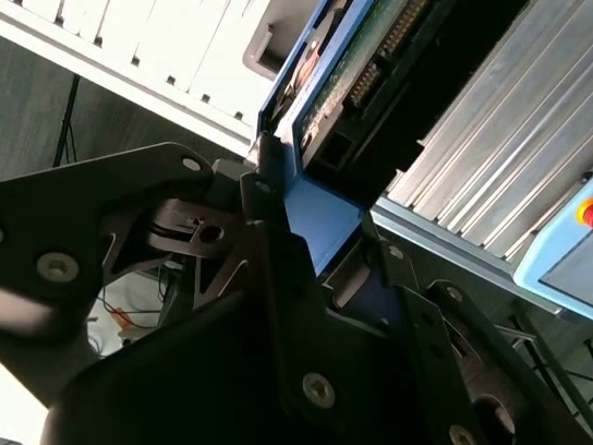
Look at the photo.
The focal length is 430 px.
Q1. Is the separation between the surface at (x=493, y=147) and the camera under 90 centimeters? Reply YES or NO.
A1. YES.

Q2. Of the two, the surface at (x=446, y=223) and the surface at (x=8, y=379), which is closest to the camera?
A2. Between the surface at (x=8, y=379) and the surface at (x=446, y=223), the nearer to the camera turns out to be the surface at (x=8, y=379).

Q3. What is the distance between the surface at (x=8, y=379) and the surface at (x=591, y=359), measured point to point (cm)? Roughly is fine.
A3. In the real scene, the surface at (x=8, y=379) and the surface at (x=591, y=359) are separated by 231 centimeters, point to point.

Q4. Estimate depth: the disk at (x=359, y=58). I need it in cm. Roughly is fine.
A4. From the lens, the disk at (x=359, y=58) is about 12 centimeters away.

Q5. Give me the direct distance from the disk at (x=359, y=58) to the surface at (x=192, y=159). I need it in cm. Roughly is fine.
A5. The real-world distance between the disk at (x=359, y=58) and the surface at (x=192, y=159) is approximately 6 centimeters.

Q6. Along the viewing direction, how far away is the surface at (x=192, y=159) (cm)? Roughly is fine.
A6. Seen from the camera, the surface at (x=192, y=159) lies at a depth of 11 centimeters.

